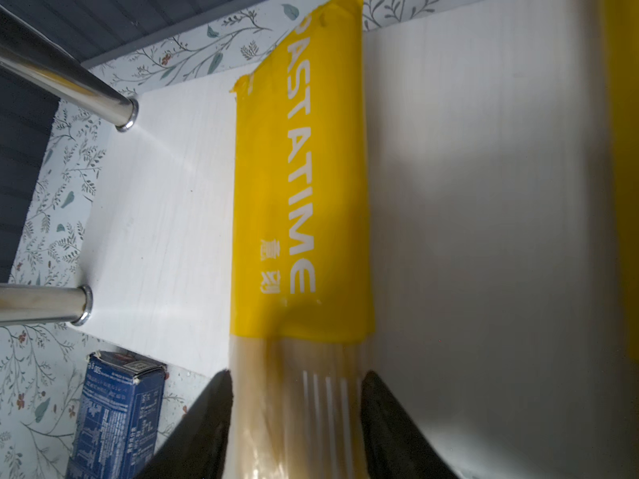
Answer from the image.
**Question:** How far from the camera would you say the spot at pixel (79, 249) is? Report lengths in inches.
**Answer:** About 12.8 inches from the camera.

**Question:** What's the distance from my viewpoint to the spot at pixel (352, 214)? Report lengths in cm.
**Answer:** I'd say 11.1 centimeters.

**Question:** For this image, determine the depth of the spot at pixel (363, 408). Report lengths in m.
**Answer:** It's roughly 0.088 meters from the lens.

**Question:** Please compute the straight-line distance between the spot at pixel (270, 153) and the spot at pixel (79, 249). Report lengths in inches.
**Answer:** roughly 13.9 inches

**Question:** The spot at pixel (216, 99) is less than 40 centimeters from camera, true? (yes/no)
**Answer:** yes

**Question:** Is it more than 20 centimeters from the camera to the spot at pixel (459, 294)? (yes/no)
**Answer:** no

